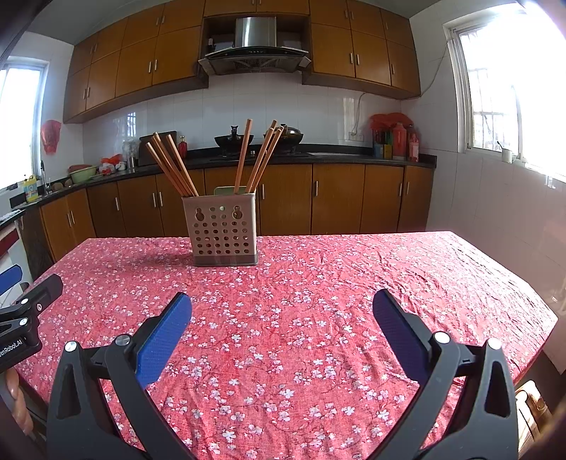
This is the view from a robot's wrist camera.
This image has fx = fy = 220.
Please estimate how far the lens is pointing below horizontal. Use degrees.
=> 22
